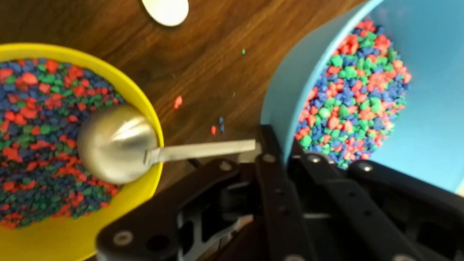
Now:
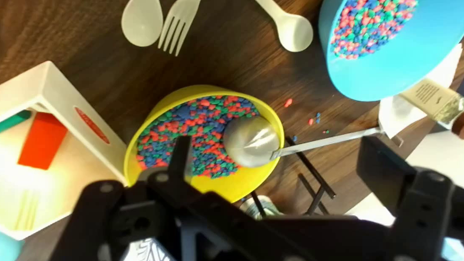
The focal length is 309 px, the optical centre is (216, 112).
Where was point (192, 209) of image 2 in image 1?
on the gripper
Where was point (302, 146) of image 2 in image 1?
[196, 147]
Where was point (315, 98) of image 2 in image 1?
[213, 97]
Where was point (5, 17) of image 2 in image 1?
out of view
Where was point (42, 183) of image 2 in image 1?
out of view
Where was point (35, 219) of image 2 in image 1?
out of view
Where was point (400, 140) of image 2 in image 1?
hidden
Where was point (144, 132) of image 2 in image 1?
out of view
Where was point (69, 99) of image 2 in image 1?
out of view
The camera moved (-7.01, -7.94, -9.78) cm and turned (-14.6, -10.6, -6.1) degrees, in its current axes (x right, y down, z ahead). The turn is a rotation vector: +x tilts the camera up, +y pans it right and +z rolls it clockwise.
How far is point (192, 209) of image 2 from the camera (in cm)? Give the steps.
Match in image 1: it moves with the camera, so can't triangulate
Estimated depth ≈ 8.9 cm
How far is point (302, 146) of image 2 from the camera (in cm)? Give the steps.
Match in image 1: (196, 147)
Lens distortion: small
Without the rotation = (196, 147) rotated by (14.6, 10.6, 6.1) degrees = (254, 68)
Shift in y = 68 - 146 = -78 px
Pixels from centre = 68 - 112 = -44 px
Depth = (focal length × move down - pixels from centre × move ahead) / shift = (309 × (-7.94) - (-44) × (-9.78)) / (-78) = (-2453.46 - 430.32) / (-78) = -2883.78 / (-78) = 37.0 cm
